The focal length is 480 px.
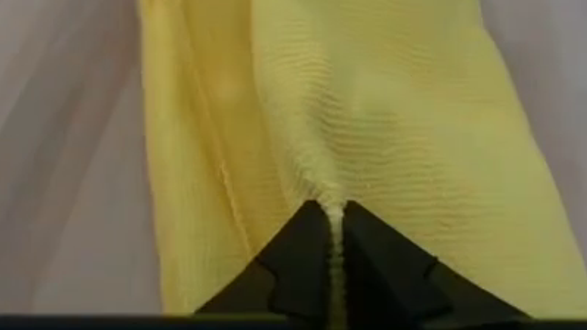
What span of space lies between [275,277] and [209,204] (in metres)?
0.058

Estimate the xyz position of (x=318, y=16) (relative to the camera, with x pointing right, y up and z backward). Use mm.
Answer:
(7, 40, -127)

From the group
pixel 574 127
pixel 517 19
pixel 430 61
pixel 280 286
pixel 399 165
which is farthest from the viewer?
pixel 517 19

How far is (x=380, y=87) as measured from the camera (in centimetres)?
12.5

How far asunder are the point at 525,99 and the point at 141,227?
14.2 centimetres

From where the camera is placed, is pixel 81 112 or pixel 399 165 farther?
pixel 81 112

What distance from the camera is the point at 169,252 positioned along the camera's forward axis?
0.121m

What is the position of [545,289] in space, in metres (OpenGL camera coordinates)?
(0.059, -0.029, -0.112)

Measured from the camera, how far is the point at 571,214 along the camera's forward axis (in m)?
0.156

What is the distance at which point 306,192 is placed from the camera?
0.107 meters

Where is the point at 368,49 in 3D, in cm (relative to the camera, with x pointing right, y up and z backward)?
(2.1, 3.2, -13.1)

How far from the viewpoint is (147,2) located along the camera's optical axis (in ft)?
0.468

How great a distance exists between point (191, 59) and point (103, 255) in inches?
2.26

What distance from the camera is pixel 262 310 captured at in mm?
61

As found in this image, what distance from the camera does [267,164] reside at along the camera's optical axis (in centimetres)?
12.3

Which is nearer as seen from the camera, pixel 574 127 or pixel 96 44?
pixel 96 44

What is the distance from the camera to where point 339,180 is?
0.359 feet

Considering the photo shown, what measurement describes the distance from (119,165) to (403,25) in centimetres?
9.1

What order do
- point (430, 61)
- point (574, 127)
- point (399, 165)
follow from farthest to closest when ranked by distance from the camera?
point (574, 127)
point (430, 61)
point (399, 165)

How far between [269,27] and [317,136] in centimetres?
3.3

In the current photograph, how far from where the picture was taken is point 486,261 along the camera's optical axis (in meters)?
0.111

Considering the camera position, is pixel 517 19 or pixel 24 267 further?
pixel 517 19
